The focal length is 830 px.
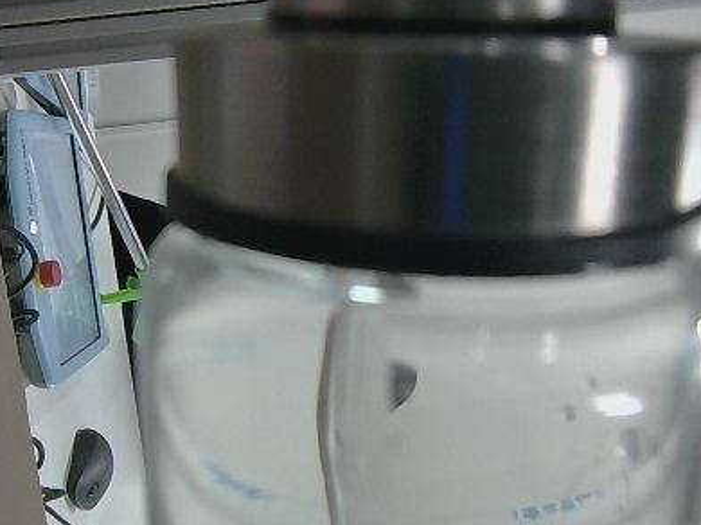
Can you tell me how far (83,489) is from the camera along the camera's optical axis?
984 mm

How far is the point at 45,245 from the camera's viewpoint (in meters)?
0.88

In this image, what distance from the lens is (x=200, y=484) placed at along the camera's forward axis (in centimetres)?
29.4

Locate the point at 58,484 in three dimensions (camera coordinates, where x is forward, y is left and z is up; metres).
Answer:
(0.943, 0.337, -0.257)

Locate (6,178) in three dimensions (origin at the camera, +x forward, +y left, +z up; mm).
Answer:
(823, 348, 85)

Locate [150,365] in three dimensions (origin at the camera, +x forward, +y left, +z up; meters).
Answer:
(0.343, 0.084, -0.043)

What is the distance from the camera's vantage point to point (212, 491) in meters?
0.29

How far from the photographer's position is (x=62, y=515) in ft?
3.11

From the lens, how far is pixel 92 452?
39.85 inches

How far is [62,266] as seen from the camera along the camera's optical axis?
0.94m

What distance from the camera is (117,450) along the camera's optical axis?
119.9cm

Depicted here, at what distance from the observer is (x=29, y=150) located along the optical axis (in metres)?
0.87
